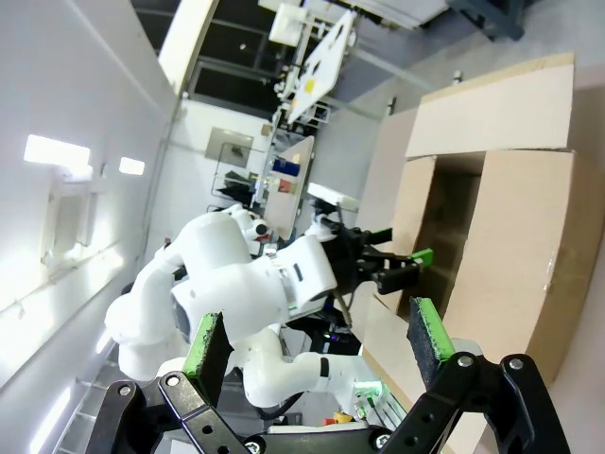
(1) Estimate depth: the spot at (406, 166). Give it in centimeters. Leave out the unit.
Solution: 58.3
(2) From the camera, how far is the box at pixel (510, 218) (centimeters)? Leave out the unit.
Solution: 32.7
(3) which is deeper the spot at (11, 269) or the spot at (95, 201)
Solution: spot at (95, 201)
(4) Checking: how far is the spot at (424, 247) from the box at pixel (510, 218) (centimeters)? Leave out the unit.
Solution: 21.3
